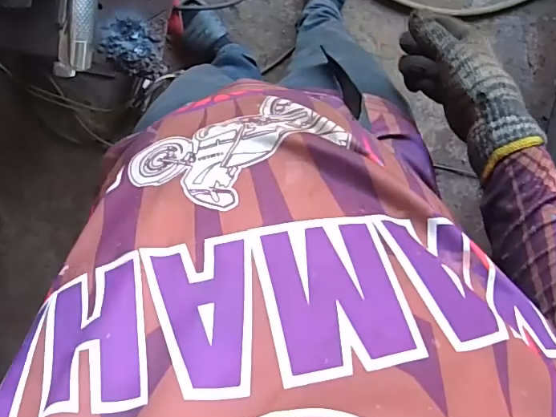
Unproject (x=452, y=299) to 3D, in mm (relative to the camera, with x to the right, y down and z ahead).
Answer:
(80, 39, 211)

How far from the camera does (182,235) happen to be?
0.23m

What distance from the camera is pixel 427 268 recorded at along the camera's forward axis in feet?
0.73

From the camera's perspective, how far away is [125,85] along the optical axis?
1.22 meters

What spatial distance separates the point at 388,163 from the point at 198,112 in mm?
124

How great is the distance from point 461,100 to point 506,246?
133 millimetres

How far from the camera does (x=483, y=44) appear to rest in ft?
1.44

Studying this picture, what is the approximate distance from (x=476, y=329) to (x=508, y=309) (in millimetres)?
40

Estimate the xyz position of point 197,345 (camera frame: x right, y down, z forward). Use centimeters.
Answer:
(-3.2, 5.7, 19.8)

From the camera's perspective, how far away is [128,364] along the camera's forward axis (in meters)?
0.19

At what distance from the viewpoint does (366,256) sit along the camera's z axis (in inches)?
9.02

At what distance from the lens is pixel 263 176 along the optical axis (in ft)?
0.83

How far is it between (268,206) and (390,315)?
79 millimetres

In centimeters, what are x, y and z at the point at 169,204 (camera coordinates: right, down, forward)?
(-5.5, -0.2, 24.7)

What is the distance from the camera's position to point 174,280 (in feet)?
0.73

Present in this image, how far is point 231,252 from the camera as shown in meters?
0.23

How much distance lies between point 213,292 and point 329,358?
0.06 meters
